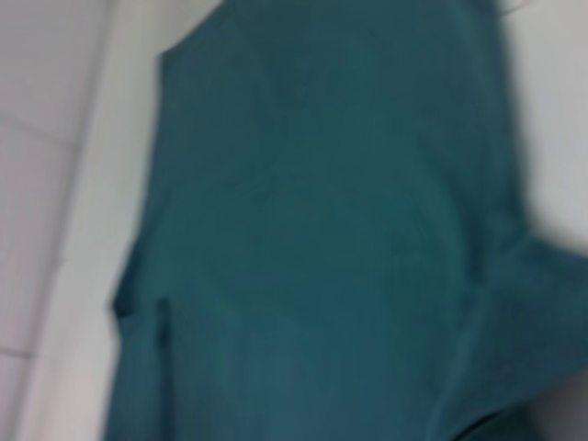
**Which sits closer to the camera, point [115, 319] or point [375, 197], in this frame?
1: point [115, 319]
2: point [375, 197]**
2

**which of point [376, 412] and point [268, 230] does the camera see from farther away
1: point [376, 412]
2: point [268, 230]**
2

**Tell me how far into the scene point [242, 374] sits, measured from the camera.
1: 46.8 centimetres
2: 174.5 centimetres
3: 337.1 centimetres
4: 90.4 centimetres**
1

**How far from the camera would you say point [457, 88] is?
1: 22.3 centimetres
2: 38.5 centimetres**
2

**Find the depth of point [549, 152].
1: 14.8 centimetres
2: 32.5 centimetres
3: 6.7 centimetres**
2

